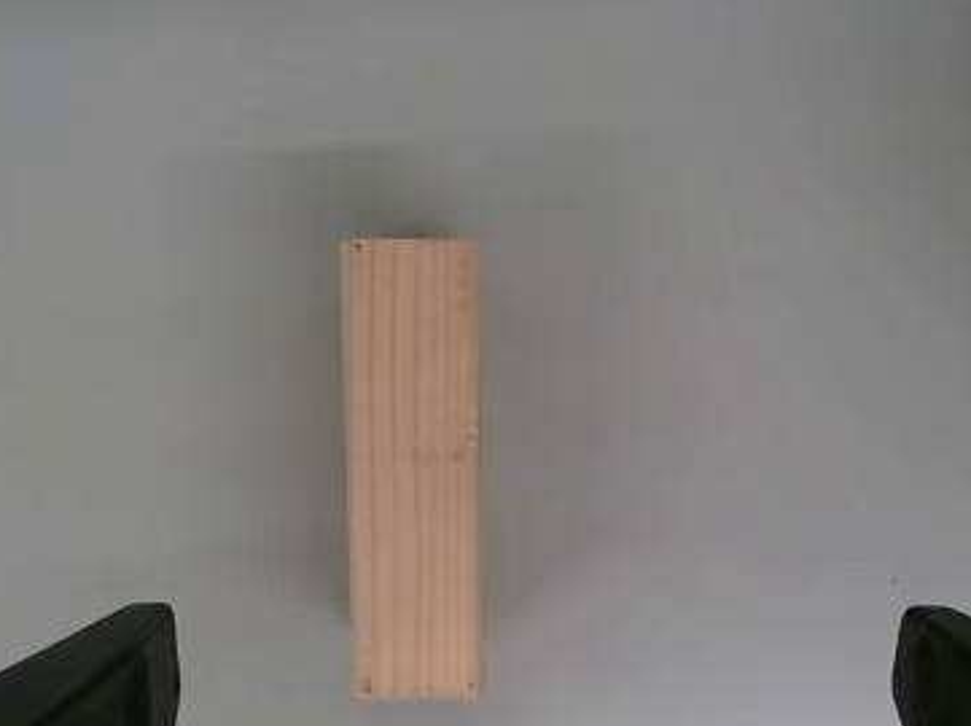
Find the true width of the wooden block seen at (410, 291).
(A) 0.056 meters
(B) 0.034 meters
(B) 0.034 meters
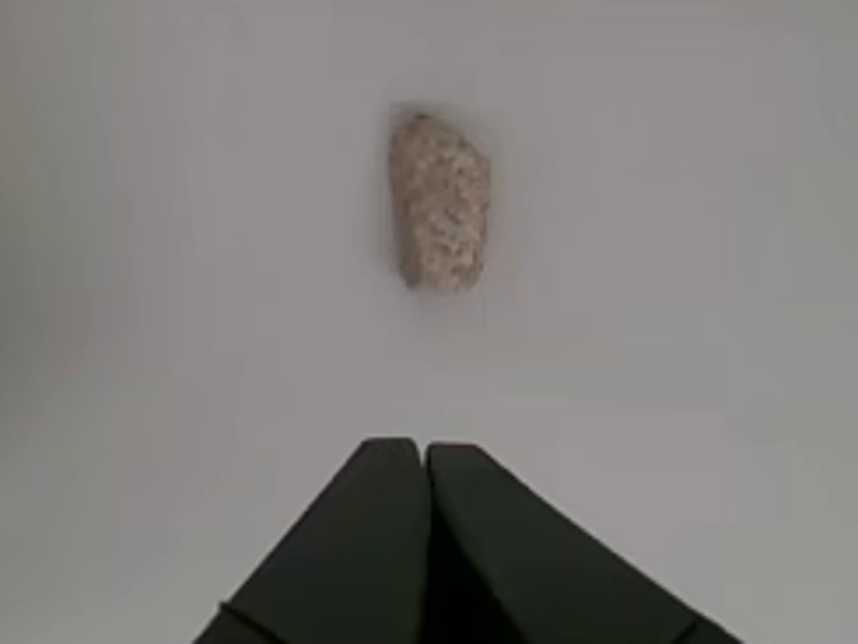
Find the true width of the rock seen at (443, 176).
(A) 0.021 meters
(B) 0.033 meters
(B) 0.033 meters
